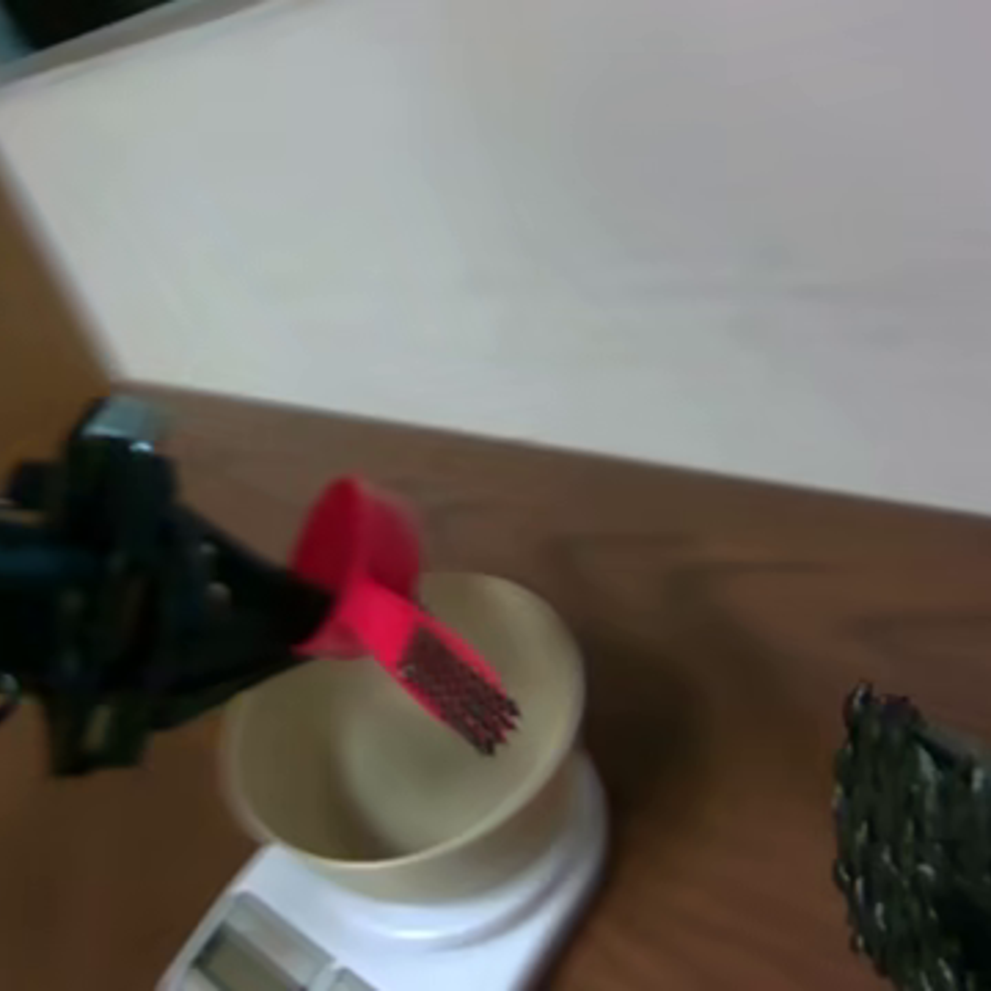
Q1. The small white digital scale at <298, 934> — how far ahead of the fingertips along the approach axis? Don't use digits.
A1. Twenty-two centimetres.

Q2. For the next grasp on the small white digital scale at <298, 934>, shift left or shift right?
A2. Left.

Q3. For the gripper to line up with the small white digital scale at <298, 934>, what vertical move in the gripper's own frame is needed? Don't use digits.
A3. Down by thirty centimetres.

